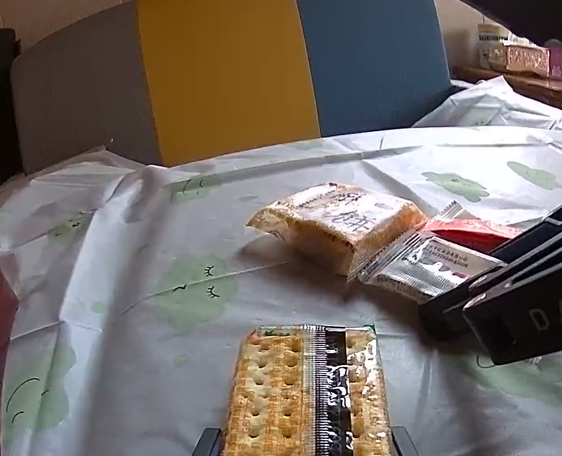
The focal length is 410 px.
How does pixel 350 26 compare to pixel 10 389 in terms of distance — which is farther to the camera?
pixel 350 26

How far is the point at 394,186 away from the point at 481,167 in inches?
4.13

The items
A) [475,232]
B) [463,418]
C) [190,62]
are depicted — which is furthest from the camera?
[190,62]

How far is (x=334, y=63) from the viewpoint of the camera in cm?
92.1

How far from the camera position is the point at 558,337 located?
0.233 feet

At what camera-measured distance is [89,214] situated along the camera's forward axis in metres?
0.343

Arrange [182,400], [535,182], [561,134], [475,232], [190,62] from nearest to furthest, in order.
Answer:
[182,400] → [475,232] → [535,182] → [561,134] → [190,62]

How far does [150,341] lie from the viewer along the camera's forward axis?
0.566 ft

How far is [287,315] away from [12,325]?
0.169 meters

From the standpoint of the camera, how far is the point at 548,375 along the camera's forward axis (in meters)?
0.121

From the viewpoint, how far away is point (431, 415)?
0.115 metres

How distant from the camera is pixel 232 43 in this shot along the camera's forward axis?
2.927 feet

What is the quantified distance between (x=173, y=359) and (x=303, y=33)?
0.917m

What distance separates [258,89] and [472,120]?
48.1 cm

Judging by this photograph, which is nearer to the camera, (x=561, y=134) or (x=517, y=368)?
(x=517, y=368)

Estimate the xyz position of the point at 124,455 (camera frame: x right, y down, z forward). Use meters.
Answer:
(-0.056, 0.075, 0.116)

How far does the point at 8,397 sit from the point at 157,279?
105 mm

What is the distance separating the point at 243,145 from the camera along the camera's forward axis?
37.46 inches

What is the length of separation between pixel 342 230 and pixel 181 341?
3.61 inches

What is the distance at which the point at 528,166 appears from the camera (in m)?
0.341

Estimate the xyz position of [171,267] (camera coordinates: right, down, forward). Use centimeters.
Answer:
(-6.4, 2.1, 23.0)

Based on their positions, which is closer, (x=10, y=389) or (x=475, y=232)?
(x=10, y=389)

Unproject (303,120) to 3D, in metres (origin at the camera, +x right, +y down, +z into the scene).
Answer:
(0.049, -0.260, 0.947)
